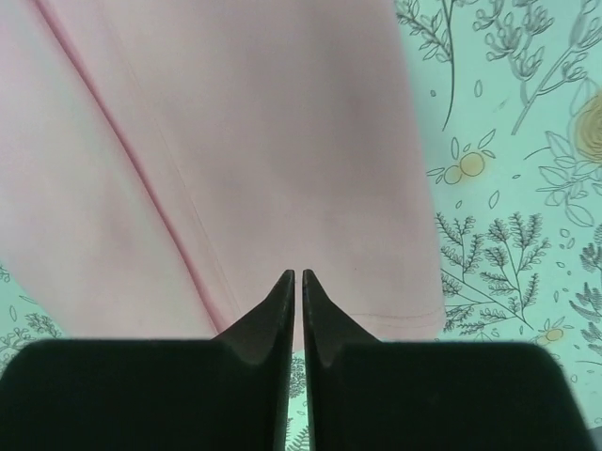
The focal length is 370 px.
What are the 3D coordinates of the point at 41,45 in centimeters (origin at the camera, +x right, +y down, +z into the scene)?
(-11.0, -7.8, 15.5)

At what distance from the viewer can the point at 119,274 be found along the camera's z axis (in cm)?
21.7

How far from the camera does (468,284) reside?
215 millimetres

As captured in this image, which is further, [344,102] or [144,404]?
[344,102]

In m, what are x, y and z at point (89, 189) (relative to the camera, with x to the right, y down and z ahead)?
(-0.109, -0.021, 0.189)

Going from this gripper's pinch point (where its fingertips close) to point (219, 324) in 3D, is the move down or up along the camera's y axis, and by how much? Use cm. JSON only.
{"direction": "down", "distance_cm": 4.2}

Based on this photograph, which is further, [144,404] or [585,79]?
[585,79]

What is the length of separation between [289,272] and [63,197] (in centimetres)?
13.4

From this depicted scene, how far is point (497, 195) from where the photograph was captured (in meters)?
0.186

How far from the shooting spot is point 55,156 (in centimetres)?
18.0

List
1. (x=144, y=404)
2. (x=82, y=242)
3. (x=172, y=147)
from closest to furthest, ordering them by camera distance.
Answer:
(x=144, y=404) → (x=172, y=147) → (x=82, y=242)

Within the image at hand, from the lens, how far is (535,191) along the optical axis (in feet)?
0.606

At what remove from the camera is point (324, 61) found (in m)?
0.156

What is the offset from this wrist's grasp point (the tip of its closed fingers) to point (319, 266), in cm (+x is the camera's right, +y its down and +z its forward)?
(1.2, 0.2, 6.1)

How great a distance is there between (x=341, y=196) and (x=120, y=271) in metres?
0.136

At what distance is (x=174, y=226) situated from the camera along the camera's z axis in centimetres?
19.9

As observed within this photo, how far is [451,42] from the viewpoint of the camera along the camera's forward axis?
0.498 feet

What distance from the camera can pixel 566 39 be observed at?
15.0cm

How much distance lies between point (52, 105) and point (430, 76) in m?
0.171

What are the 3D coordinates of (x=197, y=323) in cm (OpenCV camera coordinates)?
(-6.7, 6.0, 23.5)

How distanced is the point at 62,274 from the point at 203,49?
157mm

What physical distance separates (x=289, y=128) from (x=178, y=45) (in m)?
0.058

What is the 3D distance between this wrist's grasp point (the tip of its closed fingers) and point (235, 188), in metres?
0.064

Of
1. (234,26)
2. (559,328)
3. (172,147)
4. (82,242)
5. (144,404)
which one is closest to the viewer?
(144,404)

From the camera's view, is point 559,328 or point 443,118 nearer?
point 443,118

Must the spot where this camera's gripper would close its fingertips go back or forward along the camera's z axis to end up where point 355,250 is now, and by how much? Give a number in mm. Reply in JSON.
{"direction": "forward", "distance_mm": 55}

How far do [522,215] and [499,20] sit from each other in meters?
0.096
